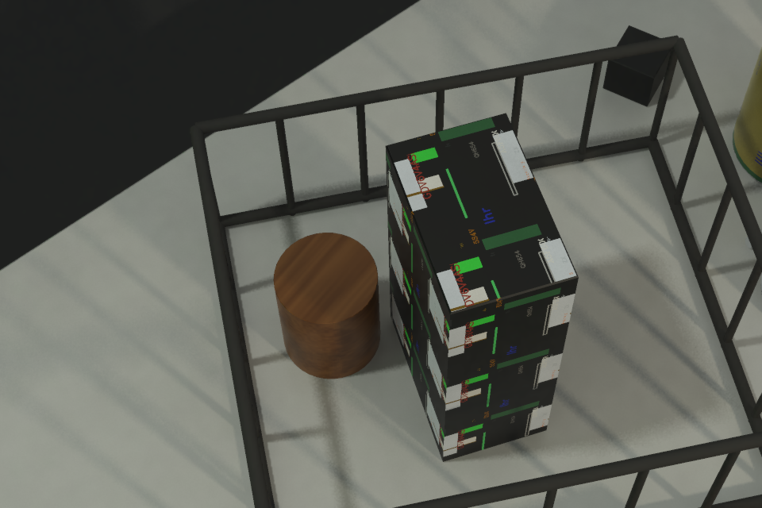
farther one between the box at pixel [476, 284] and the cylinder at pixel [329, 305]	the cylinder
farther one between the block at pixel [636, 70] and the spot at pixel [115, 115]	the spot at pixel [115, 115]
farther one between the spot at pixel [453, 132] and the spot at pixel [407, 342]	the spot at pixel [407, 342]
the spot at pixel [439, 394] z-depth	745mm
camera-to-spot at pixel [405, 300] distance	772mm
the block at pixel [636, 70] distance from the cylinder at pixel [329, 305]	270mm
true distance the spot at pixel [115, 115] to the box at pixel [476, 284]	528mm
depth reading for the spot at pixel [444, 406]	740mm
